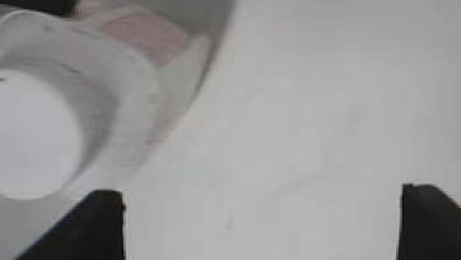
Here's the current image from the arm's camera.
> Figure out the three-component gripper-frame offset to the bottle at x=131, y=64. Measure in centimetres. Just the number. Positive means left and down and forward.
(3.9, -0.4, 8.4)
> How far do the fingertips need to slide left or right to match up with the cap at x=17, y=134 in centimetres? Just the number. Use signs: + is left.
6.6
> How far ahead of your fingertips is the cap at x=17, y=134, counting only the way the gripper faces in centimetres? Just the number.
5.5
